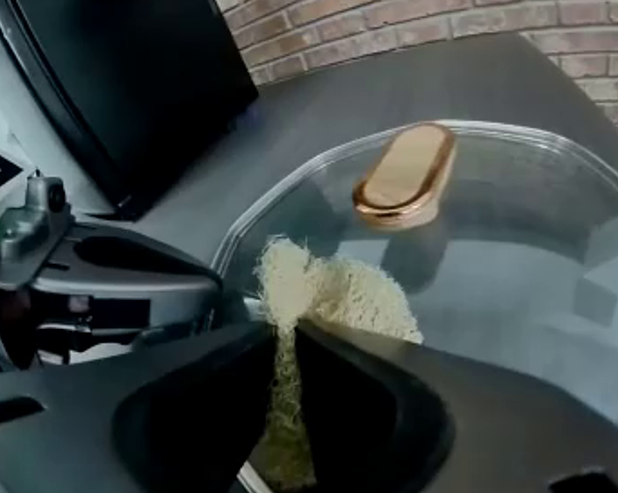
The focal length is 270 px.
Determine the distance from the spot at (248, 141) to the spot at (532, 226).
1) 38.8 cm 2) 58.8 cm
1

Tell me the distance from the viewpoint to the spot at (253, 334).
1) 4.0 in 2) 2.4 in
1

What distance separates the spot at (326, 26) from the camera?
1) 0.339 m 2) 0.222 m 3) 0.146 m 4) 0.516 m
4

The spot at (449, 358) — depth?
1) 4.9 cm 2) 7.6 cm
2

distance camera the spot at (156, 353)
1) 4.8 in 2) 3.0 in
2

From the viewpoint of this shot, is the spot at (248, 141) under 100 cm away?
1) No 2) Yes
2

